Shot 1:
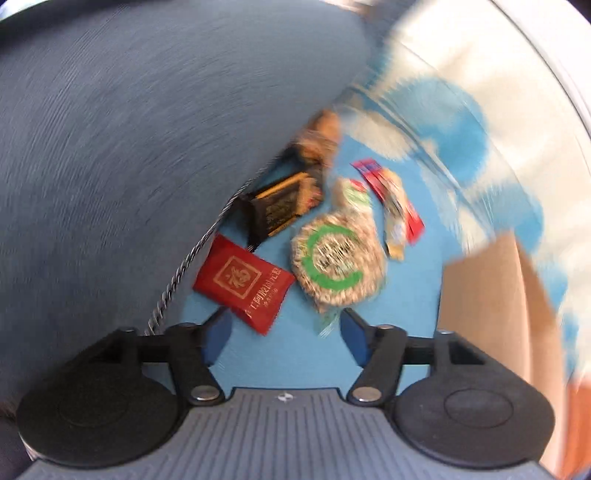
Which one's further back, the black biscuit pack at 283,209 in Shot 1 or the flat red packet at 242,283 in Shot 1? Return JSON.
{"result": "black biscuit pack"}

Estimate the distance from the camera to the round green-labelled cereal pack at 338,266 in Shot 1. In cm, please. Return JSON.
{"result_cm": 22.6}

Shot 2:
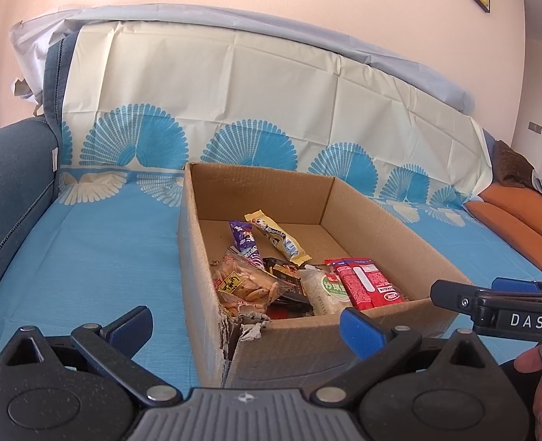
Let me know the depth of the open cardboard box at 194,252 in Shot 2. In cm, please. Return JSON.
{"result_cm": 23.3}

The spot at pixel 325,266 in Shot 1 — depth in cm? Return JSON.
{"result_cm": 22.5}

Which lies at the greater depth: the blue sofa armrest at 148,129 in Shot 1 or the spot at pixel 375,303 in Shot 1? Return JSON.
{"result": "spot at pixel 375,303 in Shot 1"}

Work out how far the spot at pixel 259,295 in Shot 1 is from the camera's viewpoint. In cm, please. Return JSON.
{"result_cm": 20.4}

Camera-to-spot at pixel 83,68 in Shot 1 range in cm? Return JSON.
{"result_cm": 4.9}

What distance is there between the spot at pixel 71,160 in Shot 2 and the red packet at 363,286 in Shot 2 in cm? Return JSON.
{"result_cm": 66.2}

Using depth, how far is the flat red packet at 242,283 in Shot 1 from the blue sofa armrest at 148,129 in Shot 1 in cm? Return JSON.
{"result_cm": 14.7}

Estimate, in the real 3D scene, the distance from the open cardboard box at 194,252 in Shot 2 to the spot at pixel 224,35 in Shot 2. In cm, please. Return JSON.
{"result_cm": 64.4}

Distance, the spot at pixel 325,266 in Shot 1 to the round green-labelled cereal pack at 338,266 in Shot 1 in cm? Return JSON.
{"result_cm": 1.1}

